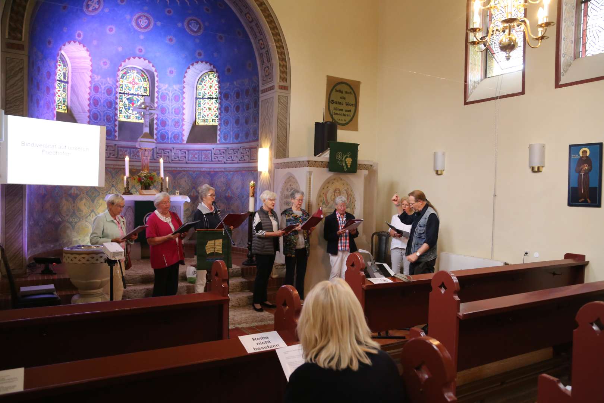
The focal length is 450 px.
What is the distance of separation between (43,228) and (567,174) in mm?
7302

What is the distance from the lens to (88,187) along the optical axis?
769 centimetres

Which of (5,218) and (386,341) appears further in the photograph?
(5,218)

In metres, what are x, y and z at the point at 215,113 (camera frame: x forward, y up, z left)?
(9.00, 1.76, 1.73)

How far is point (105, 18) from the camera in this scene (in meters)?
7.94

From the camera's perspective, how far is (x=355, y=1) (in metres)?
7.91

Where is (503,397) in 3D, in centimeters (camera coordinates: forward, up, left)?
(304, -132, -136)

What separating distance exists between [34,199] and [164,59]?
3.67m

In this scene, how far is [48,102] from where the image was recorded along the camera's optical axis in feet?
22.9

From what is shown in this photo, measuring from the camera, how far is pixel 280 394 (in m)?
2.28

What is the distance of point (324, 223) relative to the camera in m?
6.12

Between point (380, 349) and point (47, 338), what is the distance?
1.92 meters

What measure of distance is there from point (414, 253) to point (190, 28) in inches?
244

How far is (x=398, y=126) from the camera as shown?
7734 millimetres

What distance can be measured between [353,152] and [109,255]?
3910mm

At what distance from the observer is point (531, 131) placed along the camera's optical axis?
18.8 feet

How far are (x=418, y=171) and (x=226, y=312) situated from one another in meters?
5.10

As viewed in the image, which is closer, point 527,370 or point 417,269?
point 527,370

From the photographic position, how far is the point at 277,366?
2.25 m

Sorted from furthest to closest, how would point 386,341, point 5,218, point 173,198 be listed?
point 173,198
point 5,218
point 386,341

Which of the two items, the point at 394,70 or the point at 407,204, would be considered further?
the point at 394,70

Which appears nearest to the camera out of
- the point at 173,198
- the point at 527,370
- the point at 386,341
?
the point at 527,370

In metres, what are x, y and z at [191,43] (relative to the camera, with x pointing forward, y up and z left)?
(8.67, 3.03, 2.12)
